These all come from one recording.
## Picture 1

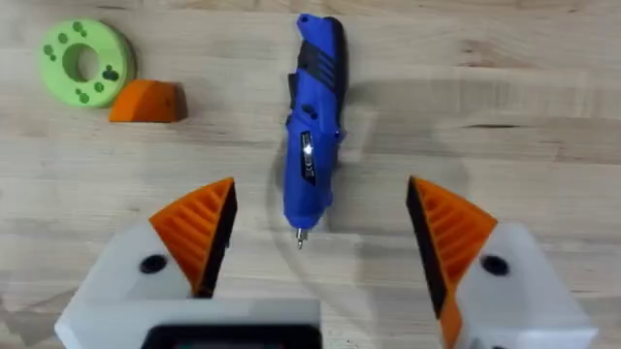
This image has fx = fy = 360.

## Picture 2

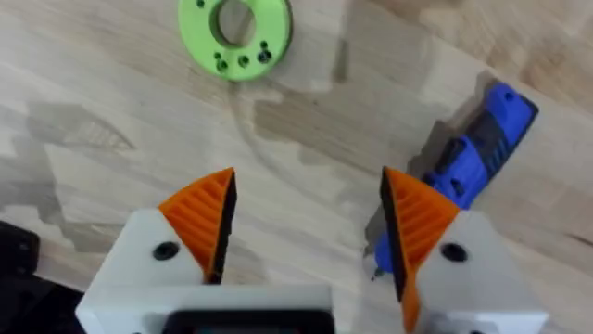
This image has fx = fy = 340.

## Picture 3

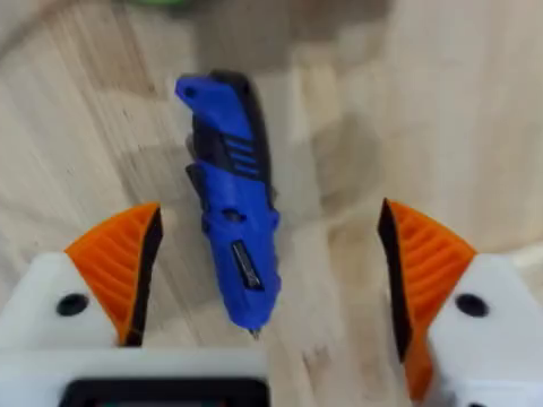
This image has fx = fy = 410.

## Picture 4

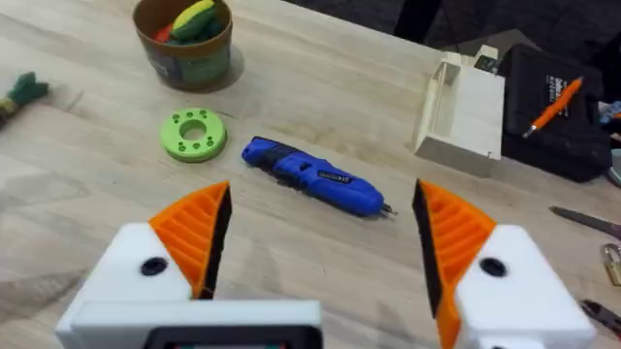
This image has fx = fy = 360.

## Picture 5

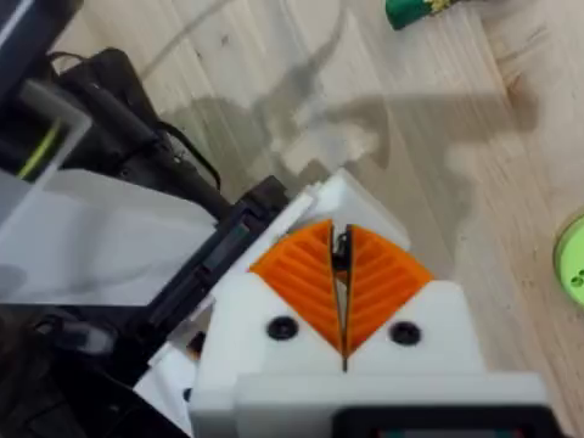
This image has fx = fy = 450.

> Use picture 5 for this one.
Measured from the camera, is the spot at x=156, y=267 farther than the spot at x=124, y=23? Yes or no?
No.
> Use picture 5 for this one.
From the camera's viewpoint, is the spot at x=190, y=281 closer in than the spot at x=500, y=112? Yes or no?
Yes.
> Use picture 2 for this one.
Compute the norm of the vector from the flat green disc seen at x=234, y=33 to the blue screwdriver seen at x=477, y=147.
227 millimeters.
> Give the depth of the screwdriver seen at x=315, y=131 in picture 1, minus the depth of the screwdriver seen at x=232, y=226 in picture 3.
51 millimeters.
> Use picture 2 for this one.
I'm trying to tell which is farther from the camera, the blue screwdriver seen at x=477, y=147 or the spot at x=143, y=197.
The spot at x=143, y=197.
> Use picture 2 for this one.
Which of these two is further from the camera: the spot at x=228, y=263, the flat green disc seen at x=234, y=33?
The spot at x=228, y=263.
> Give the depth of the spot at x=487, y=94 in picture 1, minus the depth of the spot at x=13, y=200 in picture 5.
216 millimeters.
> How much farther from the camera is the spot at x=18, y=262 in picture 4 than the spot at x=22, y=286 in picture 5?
240 millimeters.
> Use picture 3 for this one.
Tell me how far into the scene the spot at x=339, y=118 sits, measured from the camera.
295 millimeters.
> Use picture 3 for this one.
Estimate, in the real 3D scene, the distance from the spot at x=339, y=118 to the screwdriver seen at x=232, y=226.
109 millimeters.
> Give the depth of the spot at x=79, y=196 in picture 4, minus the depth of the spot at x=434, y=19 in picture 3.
190 millimeters.
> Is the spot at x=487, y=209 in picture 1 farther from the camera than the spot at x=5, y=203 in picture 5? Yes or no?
Yes.
